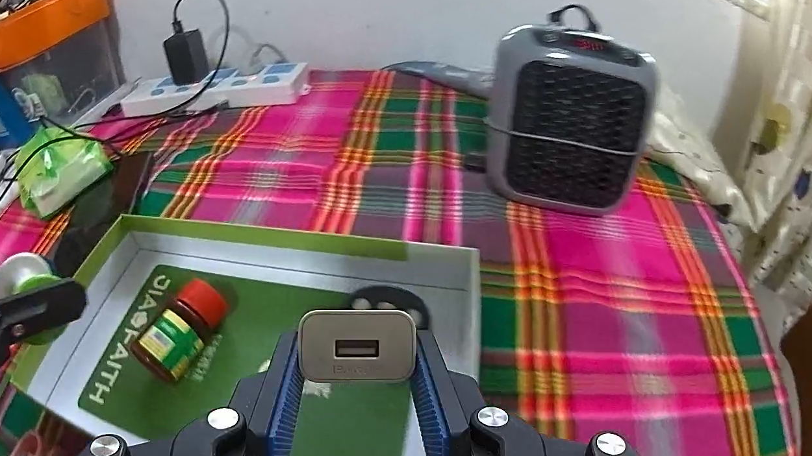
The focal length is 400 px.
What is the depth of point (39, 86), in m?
0.437
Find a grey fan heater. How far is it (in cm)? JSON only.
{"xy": [570, 124], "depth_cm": 22.4}
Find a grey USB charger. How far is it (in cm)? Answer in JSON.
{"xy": [357, 348], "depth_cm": 10.9}
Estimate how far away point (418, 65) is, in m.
0.463
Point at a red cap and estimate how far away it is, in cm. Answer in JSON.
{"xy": [205, 301], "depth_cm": 21.0}
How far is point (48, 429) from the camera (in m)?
0.172
